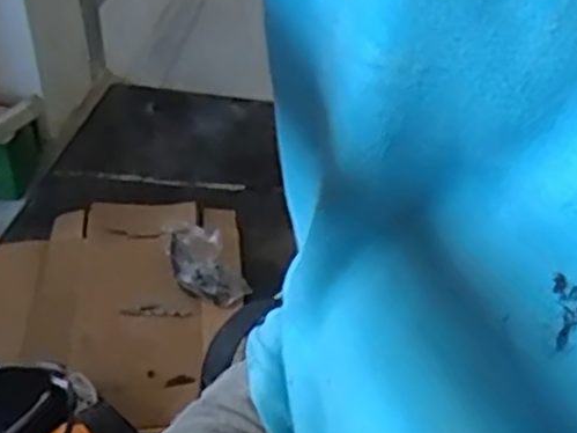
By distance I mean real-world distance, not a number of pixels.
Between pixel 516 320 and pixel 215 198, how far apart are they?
82.0 cm

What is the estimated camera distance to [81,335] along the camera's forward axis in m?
0.857

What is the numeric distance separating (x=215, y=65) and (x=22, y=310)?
0.674 meters

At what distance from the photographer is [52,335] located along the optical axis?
849 mm

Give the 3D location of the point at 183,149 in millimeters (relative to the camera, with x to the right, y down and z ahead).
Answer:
(-151, -95, 1132)

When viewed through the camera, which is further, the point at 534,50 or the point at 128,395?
the point at 128,395

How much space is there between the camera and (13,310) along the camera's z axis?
0.863 meters

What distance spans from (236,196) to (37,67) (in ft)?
0.994

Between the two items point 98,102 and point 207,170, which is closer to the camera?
point 207,170

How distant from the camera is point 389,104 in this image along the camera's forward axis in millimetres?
219

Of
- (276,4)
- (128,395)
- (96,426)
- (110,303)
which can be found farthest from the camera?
(110,303)

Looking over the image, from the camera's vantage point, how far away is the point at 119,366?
32.57 inches

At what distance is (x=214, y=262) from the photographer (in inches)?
36.51

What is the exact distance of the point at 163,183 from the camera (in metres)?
1.058

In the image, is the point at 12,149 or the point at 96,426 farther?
the point at 12,149

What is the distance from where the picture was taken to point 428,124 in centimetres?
22.0

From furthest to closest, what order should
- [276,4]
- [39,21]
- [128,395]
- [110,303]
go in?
[39,21]
[110,303]
[128,395]
[276,4]

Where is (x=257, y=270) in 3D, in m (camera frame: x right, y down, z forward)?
(-0.036, 0.062, 0.923)

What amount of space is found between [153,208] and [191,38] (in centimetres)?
50.3

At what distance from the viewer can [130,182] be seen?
105.7 centimetres

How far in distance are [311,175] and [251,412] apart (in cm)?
11.6

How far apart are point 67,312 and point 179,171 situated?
286 millimetres

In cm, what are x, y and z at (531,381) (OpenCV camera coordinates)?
(6.8, 4.6, 22.3)
